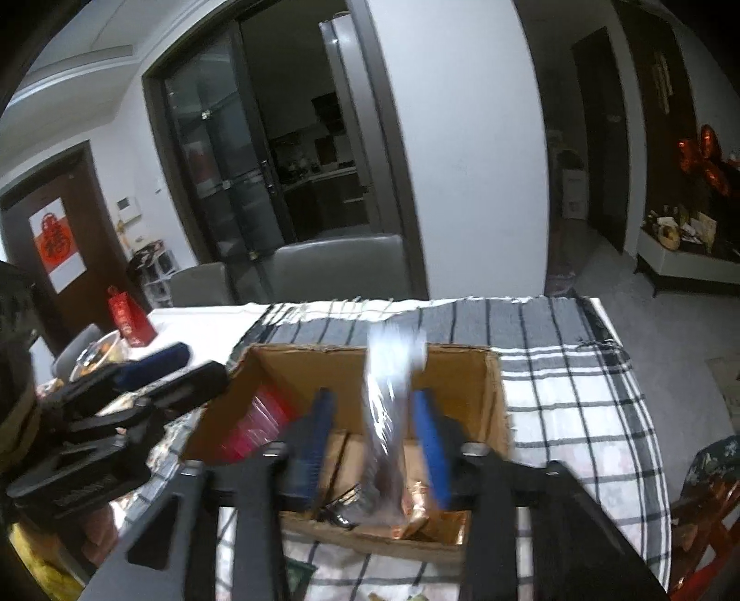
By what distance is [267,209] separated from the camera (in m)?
1.498

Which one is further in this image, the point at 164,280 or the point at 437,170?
the point at 164,280

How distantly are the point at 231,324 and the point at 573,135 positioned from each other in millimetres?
3517

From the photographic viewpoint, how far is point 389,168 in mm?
1180

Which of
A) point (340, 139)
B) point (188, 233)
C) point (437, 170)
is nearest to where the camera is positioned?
point (437, 170)

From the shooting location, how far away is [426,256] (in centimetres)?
131.3

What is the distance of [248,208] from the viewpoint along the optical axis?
1.526 metres

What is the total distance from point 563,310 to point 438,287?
3.219ft

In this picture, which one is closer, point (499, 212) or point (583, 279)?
point (499, 212)

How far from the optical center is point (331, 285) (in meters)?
0.651

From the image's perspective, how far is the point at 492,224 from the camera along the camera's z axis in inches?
44.17

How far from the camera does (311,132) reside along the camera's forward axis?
3065 mm

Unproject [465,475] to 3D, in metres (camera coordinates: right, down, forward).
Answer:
(0.026, 0.044, 0.069)

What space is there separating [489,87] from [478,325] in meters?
0.990

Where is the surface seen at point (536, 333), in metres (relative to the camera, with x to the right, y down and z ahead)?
(0.259, 0.024, 0.405)

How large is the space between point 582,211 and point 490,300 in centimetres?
306.7

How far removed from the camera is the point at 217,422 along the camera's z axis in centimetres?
21.6
